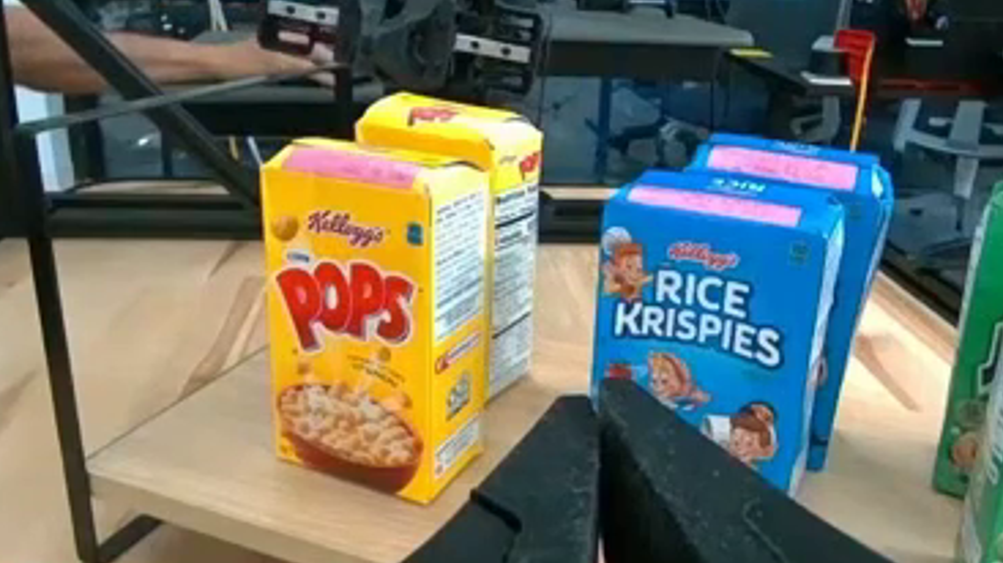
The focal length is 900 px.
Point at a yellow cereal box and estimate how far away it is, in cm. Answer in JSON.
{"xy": [375, 214], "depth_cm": 30.4}
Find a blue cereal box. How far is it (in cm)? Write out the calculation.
Position in the image: (722, 244)
Edges: (599, 303), (819, 343)
Apparent size = sqrt((819 - 599)**2 + (343 - 303)**2) = 224 px
Physical size ~ 6.9 cm
Distance = focal length * physical size / apparent size = 900 * 6.9 / 224 = 27.7 cm
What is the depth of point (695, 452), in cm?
8.3
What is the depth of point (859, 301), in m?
0.31
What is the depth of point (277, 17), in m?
0.58
